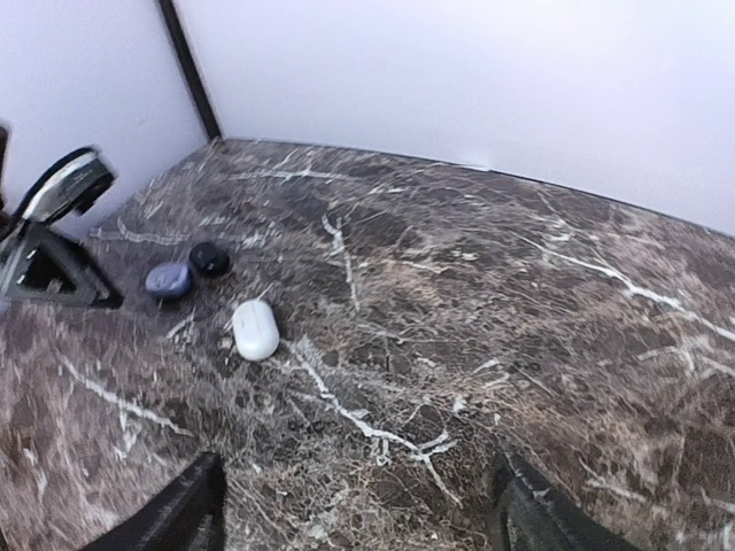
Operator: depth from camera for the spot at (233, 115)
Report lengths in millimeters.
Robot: 785 mm.
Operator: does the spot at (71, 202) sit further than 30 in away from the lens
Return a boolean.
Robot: False
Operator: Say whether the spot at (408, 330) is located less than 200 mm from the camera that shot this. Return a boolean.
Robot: False
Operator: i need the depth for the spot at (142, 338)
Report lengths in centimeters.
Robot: 39.1 cm.
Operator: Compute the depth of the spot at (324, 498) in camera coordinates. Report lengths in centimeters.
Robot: 24.3 cm.
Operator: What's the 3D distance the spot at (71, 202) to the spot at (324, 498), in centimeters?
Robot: 31.0 cm.
